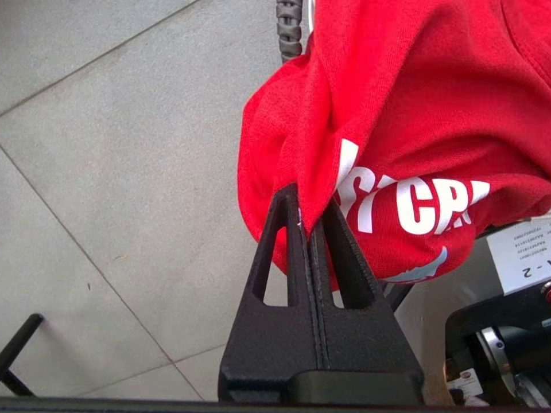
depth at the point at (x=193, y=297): 75.6cm
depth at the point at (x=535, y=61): 16.1cm
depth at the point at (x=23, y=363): 84.1cm
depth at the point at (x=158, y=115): 59.9cm
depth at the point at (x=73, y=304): 76.4cm
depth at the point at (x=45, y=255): 71.5cm
